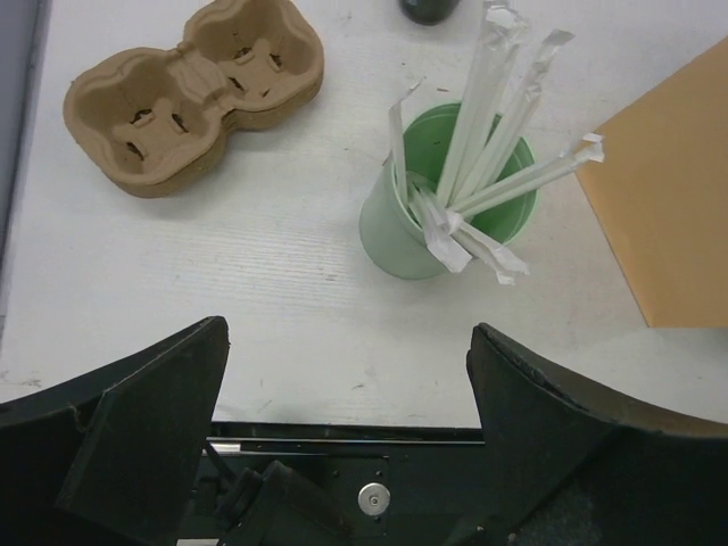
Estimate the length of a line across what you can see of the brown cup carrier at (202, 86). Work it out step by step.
True size ≈ 21.1 cm
Edge pixels: (90, 157), (306, 22)
Size in pixels = √((306 - 90)² + (157 - 22)²) = 255 px
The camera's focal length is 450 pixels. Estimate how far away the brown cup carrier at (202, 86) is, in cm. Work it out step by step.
Distance = focal length · true size / size in pixels = 450 · 21.1 / 255 = 37.2 cm
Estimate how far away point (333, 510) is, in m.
0.295
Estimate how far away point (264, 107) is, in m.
0.371
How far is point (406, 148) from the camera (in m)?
0.348
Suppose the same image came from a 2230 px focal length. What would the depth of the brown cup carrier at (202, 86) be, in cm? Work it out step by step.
Distance = focal length · true size / size in pixels = 2230 · 21.1 / 255 = 184.5 cm
